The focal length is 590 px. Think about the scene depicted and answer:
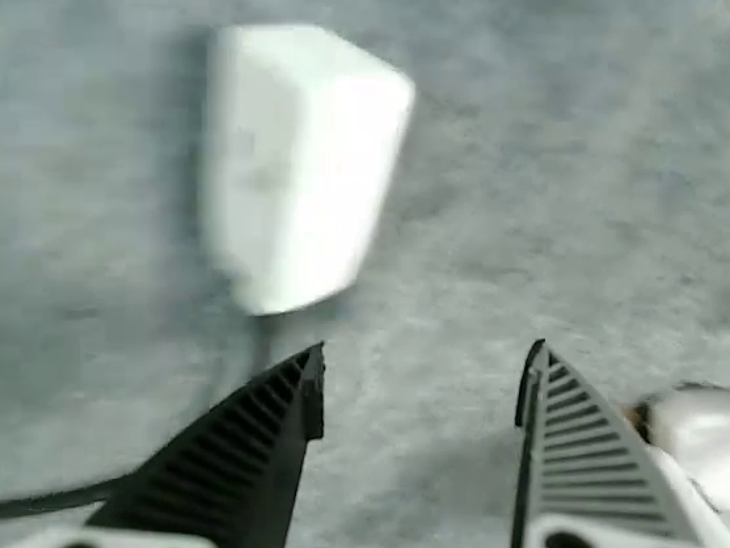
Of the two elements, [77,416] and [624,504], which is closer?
[624,504]

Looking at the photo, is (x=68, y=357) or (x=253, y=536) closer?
(x=253, y=536)

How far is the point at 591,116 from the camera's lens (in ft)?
0.460

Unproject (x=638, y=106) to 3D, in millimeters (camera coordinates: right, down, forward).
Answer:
(65, -39, 142)

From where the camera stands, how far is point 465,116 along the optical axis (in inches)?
5.24

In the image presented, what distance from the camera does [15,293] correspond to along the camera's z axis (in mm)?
132

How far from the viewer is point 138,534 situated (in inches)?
2.98

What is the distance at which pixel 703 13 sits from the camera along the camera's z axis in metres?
0.132

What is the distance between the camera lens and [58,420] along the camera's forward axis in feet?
0.512

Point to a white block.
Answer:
(296, 161)

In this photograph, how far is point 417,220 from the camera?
14.6cm

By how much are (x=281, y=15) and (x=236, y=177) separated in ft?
0.107

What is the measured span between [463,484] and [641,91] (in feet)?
0.479

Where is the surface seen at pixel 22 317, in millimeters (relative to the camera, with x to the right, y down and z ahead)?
(-79, 10, 136)

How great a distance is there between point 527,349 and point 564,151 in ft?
0.215

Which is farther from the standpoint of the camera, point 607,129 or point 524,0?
point 607,129

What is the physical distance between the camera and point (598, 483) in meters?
0.085

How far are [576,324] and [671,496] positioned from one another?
0.335 feet
